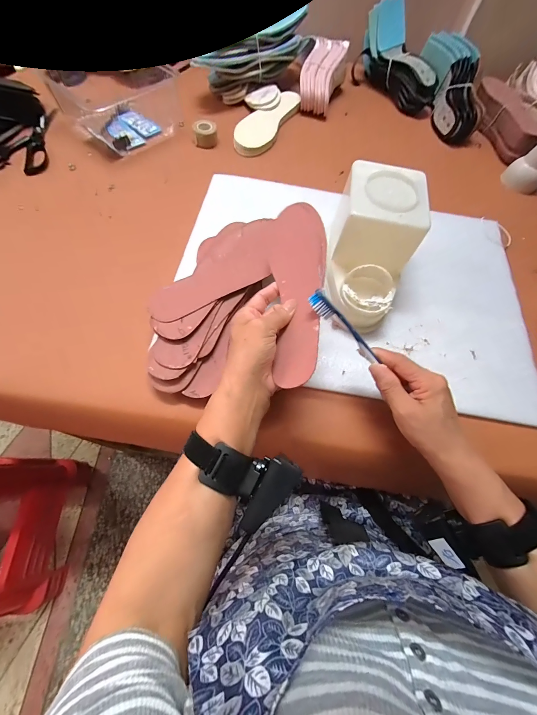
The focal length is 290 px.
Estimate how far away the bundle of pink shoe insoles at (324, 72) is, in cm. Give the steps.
Edges: (326, 38), (316, 115)
True span ≈ 16.9 cm
Span in pixels = √((326 - 316)² + (115 - 38)²) = 78 px
Depth = focal length × true span / span in pixels = 290 × 16.9 / 78 = 62.8 cm
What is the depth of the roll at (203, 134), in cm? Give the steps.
Edges: (205, 119), (205, 149)
True span ≈ 5.8 cm
Span in pixels = 149 - 119 = 30 px
Depth = focal length × true span / span in pixels = 290 × 5.8 / 30 = 56.1 cm
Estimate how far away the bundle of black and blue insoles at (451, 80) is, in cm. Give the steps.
Edges: (450, 32), (450, 145)
True span ≈ 24.3 cm
Span in pixels = 145 - 32 = 113 px
Depth = focal length × true span / span in pixels = 290 × 24.3 / 113 = 62.4 cm
